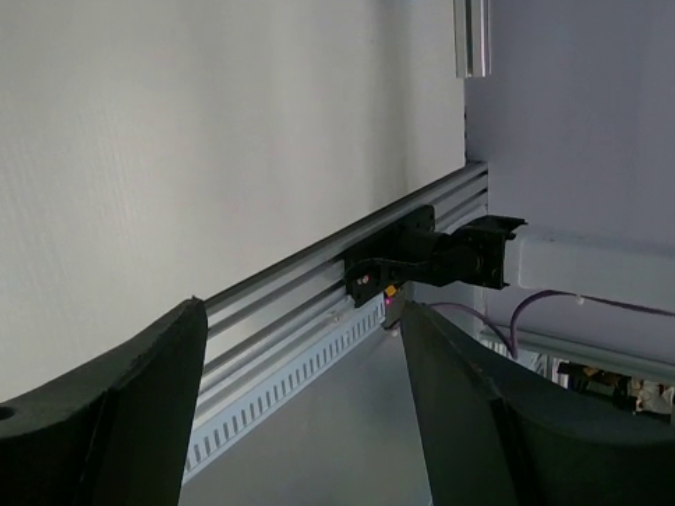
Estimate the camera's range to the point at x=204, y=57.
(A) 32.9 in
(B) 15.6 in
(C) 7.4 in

B

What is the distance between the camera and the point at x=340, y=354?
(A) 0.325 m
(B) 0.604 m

B

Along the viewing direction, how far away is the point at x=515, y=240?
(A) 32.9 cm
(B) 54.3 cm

B

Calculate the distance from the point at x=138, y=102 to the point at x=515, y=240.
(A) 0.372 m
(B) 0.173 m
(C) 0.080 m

A

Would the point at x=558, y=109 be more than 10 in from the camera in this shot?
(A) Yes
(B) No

A

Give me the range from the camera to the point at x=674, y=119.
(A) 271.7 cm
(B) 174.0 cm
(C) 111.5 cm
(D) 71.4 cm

D

